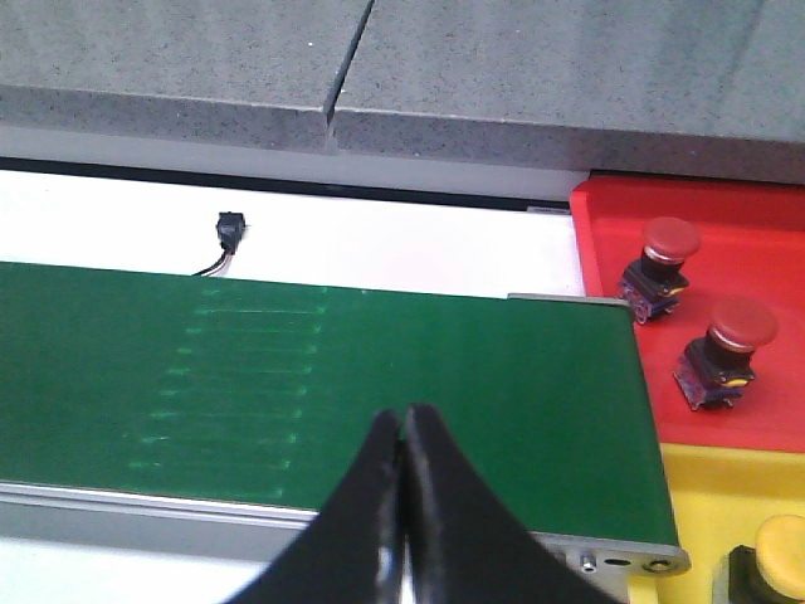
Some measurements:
If you had to nudge the yellow button seen at (781, 535) into the gripper's reach, which direction, left or right, in the camera frame would you nudge it?
Answer: left
If the photo is rotated 90 degrees clockwise, which ends up farther right: the yellow button seen at (781, 535) or the red-domed button seen at (672, 238)?
Answer: the red-domed button
Flicking between left and right images of a stereo camera here, which would appear to jump less: the yellow button seen at (781, 535) or the red-domed button seen at (672, 238)?
Answer: the red-domed button
After flipping this image so top swaps with bottom, is the red-domed button seen at (672, 238) on the right or left?
Answer: right
